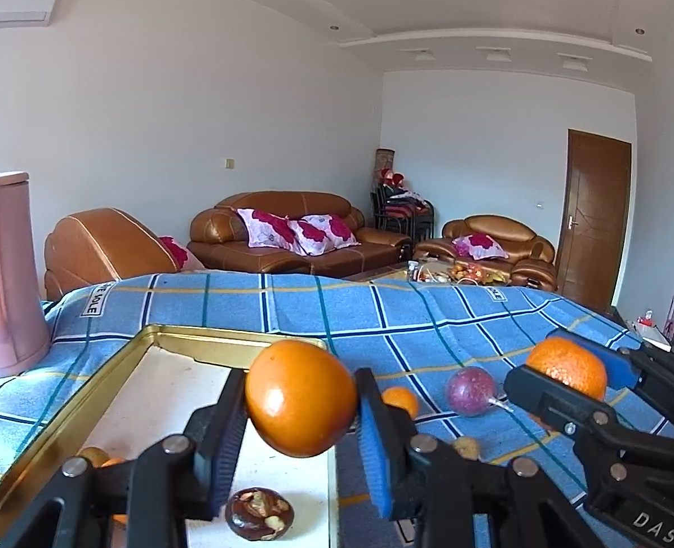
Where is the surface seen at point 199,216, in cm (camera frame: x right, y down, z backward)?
(-109.1, -47.3, -257.3)

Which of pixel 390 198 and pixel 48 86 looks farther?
pixel 390 198

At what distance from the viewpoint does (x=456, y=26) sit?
9.380 feet

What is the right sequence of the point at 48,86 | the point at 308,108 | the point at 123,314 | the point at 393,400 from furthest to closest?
the point at 308,108
the point at 48,86
the point at 123,314
the point at 393,400

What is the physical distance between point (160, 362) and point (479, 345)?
40.3 centimetres

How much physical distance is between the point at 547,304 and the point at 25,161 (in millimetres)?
2592

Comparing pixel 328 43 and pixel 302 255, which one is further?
pixel 328 43

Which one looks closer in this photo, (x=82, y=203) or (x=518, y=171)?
(x=82, y=203)

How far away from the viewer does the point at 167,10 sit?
186.6 centimetres

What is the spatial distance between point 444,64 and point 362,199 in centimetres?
219.6

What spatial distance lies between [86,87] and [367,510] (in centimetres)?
262.8

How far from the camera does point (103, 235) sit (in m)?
1.083

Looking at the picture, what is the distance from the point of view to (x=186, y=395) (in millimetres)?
284

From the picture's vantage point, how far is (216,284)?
17.46 inches

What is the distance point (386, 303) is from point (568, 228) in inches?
161.43

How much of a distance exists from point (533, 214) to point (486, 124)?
124.1cm

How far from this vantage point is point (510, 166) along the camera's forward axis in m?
3.697

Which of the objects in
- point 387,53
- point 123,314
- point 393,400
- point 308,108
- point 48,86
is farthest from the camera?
point 387,53

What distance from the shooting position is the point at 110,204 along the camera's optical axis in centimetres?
200.5

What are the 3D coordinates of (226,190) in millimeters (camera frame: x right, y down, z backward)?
(-943, -728, -2811)

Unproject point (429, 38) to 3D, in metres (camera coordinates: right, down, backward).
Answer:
(1.104, -2.627, -3.096)

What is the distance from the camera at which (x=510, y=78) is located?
11.357ft

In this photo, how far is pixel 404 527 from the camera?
0.178 metres
